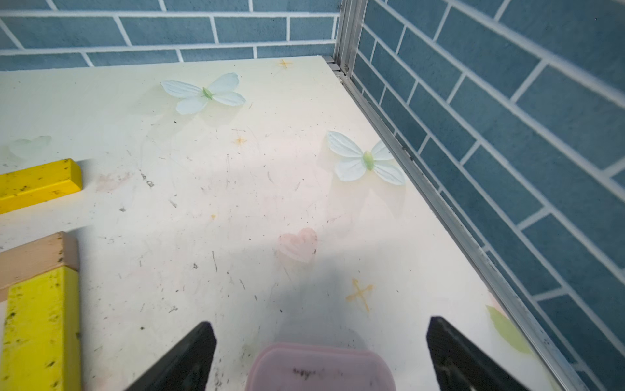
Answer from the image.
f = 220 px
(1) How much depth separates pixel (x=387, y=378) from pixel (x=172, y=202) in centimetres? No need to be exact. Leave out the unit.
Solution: 8
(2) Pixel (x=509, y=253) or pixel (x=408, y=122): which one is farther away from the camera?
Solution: pixel (x=408, y=122)
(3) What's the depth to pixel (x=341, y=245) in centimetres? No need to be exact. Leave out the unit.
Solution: 21
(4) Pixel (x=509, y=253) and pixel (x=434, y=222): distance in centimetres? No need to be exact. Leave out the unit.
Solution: 9
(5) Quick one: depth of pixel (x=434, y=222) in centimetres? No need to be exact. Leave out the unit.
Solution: 24
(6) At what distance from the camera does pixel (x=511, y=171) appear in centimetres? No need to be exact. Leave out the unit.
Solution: 23
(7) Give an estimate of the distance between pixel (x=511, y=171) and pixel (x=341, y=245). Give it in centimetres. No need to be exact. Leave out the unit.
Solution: 19
